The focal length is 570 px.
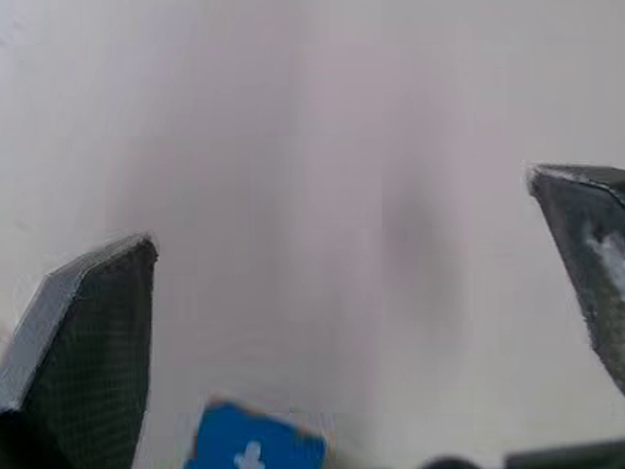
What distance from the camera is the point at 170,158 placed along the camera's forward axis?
0.157 meters

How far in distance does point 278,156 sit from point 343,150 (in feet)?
0.063

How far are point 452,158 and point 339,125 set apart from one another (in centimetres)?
3.5

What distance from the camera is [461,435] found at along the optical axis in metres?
0.141

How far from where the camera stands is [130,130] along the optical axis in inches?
6.28

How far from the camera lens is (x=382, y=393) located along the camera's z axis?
5.63 inches

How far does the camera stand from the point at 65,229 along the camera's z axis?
14.8 centimetres

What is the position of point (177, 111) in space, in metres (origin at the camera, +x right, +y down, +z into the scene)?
(-0.039, -0.036, 0.162)

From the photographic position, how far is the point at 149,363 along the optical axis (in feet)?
0.297

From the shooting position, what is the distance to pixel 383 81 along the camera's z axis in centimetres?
17.5

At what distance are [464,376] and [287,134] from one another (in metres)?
0.081

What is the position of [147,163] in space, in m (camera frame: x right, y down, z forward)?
(-0.046, -0.020, 0.156)

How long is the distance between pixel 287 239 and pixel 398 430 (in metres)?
0.055

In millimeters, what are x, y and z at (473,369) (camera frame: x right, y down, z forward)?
(40, 34, 147)

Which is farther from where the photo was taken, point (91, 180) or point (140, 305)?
point (91, 180)

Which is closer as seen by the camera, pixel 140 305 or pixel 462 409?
pixel 140 305

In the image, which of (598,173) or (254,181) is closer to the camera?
(598,173)

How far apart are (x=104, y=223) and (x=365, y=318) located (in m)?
0.073

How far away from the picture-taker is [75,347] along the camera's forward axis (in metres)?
0.070

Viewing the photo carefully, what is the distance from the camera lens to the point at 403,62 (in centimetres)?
17.8

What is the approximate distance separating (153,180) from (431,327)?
8.4 centimetres
